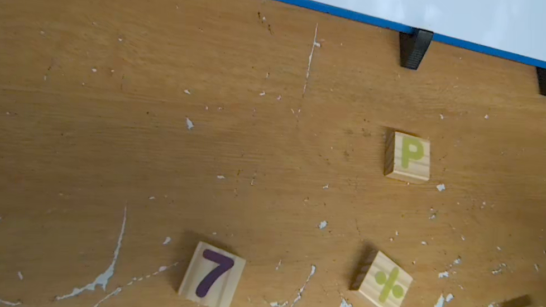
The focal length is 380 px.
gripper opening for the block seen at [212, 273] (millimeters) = 30
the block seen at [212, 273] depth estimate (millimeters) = 212
